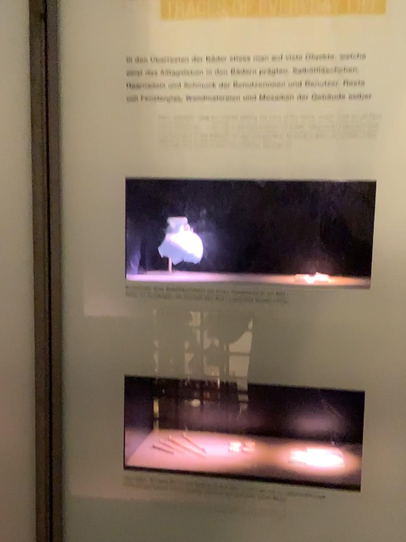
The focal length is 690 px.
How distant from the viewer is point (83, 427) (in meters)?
1.08

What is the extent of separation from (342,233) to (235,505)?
444mm

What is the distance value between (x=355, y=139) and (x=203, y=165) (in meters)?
0.22

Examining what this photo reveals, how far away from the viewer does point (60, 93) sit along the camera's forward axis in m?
1.03

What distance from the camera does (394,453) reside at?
1.00 m

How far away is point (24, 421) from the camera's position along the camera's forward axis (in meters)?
1.11

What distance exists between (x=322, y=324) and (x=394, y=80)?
350mm

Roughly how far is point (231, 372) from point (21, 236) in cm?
39

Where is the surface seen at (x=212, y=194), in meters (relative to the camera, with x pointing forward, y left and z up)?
(1.01, -0.01, 0.11)

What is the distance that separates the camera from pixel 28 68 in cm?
105

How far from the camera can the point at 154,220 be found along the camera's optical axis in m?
1.21

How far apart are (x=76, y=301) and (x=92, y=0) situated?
17.4 inches

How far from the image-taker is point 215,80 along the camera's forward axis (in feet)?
3.27

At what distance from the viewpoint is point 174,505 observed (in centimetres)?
106

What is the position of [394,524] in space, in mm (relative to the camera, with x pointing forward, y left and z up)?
(1008, -281, -374)

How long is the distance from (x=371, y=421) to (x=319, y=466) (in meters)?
0.14

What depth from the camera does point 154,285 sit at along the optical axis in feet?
3.38

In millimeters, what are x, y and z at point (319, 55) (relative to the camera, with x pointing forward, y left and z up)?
(971, -162, 299)
